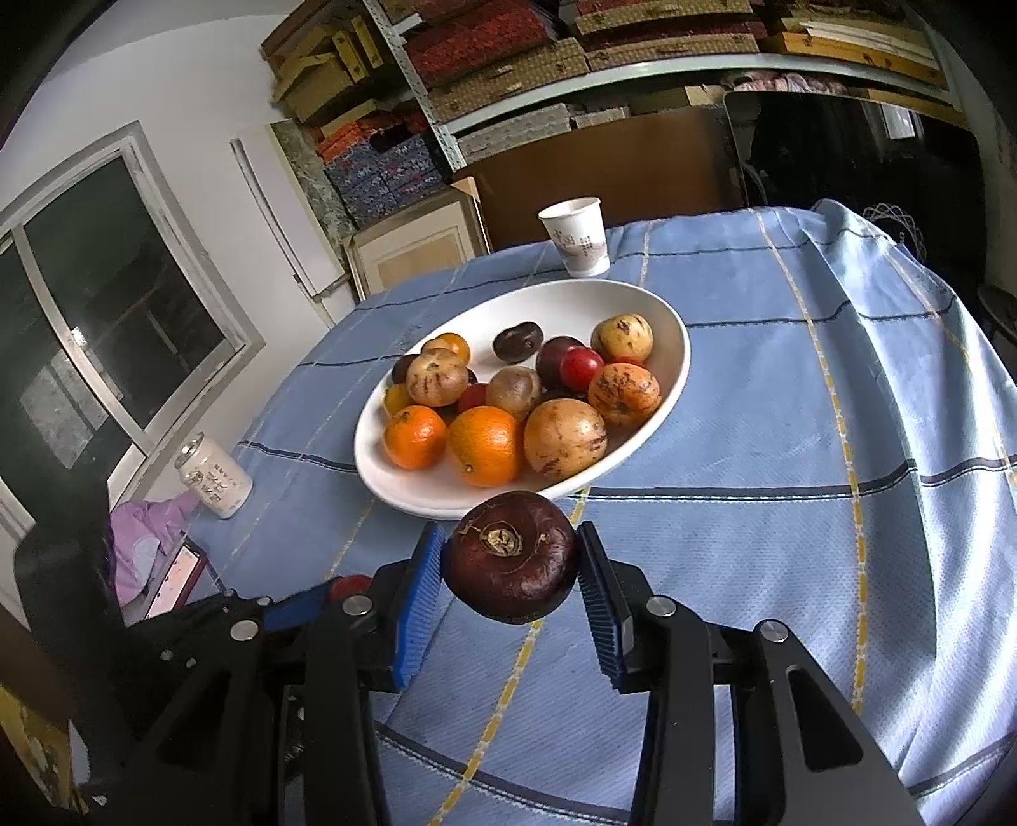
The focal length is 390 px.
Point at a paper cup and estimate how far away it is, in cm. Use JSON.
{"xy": [573, 225], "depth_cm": 37.7}
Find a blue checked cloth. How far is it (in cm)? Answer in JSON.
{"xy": [827, 480], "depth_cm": 15.7}
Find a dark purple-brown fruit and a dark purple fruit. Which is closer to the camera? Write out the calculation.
Dark purple-brown fruit: pixel (510, 560), depth: about 10.8 cm
Dark purple fruit: pixel (513, 345), depth: about 31.5 cm
Depths: 10.8 < 31.5
Closer: dark purple-brown fruit
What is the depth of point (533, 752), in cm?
12.8
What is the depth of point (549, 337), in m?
0.34
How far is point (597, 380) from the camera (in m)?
0.20
